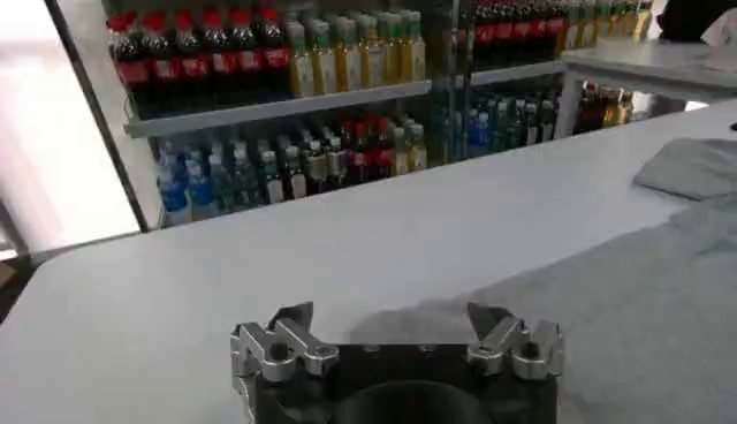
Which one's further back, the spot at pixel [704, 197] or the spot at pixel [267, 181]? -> the spot at pixel [267, 181]
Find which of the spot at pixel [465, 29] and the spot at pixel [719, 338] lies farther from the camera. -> the spot at pixel [465, 29]
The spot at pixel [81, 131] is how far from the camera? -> 147.6 cm
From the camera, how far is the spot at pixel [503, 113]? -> 135.8 cm
